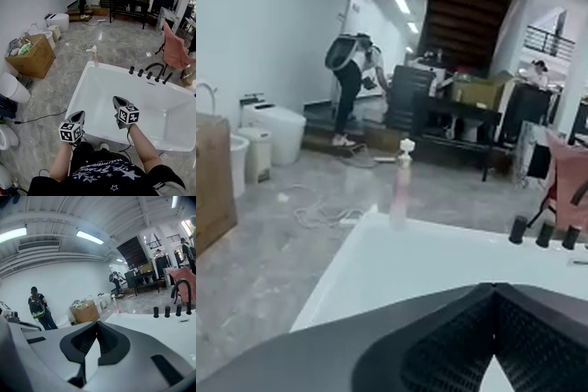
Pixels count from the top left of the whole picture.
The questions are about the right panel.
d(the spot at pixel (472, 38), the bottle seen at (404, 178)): 4.45 m
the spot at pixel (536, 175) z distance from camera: 2.67 m
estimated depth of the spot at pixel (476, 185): 2.67 m
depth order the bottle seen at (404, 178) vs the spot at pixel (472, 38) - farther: The spot at pixel (472, 38)
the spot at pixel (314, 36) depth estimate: 3.26 m
